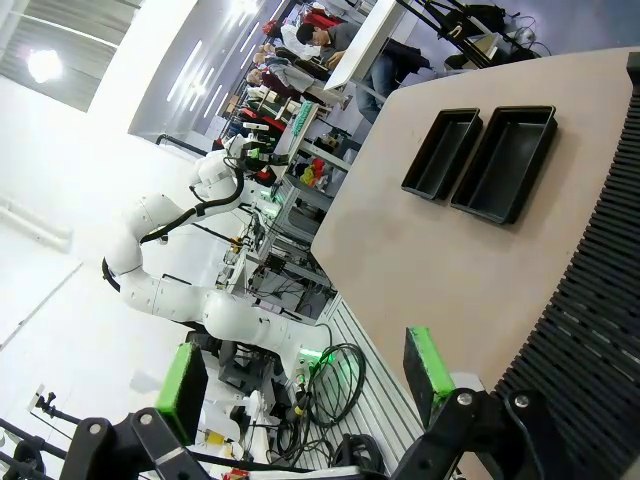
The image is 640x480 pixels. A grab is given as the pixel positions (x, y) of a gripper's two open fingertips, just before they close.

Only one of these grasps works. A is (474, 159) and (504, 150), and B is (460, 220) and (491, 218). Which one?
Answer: A

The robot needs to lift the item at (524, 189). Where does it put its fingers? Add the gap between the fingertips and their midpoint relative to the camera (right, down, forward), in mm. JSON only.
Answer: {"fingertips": [[482, 232], [493, 207]], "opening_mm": 41, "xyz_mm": [243, -39, 488]}

